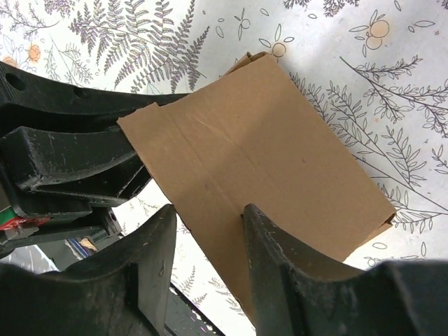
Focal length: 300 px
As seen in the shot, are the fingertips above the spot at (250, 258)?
Yes.
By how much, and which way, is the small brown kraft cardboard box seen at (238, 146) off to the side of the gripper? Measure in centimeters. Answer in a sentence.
The left/right gap between the gripper fingers and the small brown kraft cardboard box seen at (238, 146) measures 1.5 centimeters to the right.
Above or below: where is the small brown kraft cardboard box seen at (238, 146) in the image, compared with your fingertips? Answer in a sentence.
In the image, the small brown kraft cardboard box seen at (238, 146) is above the fingertips.
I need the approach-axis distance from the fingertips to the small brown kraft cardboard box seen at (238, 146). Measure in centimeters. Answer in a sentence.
The fingertips would come level with the small brown kraft cardboard box seen at (238, 146) after a forward move of 3.5 centimeters.
